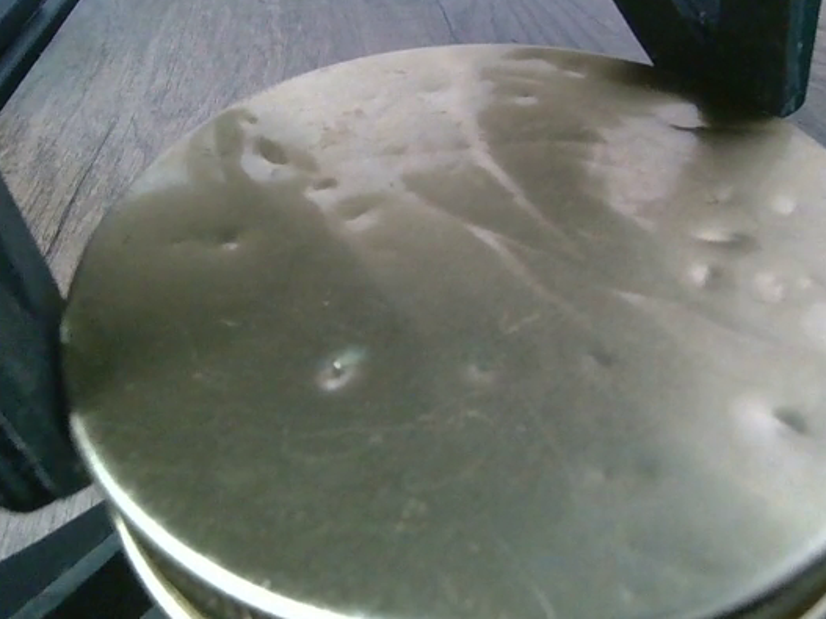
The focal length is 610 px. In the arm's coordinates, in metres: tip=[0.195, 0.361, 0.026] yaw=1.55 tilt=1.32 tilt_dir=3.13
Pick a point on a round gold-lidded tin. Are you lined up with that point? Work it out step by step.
Round gold-lidded tin: pixel (491, 337)
Going straight down, the gripper lands at: (497, 463)
Gap right in the picture ≈ 0.001 m
Gap up in the picture ≈ -0.016 m (measured in the arm's xy plane; from this camera angle, the point appears above the landing spot)
Picture right, in the arm's axes = (cos(yaw), sin(yaw)) = (cos(1.55), sin(1.55)) = (0.021, 1.000)
Picture up, in the arm's axes = (-sin(yaw), cos(yaw)) = (-1.000, 0.021)
Move = gap right × picture right + gap up × picture up = 0.001 × (0.021, 1.000) + (-0.016) × (-1.000, 0.021) = (0.016, 0.001) m
New position = tip + move = (0.195, 0.361) + (0.016, 0.001) = (0.211, 0.362) m
Length of the move = √(0.016² + 0.001²) = 0.016 m
Lined up (within 0.02 m)? 0.016 < 0.02, so yes
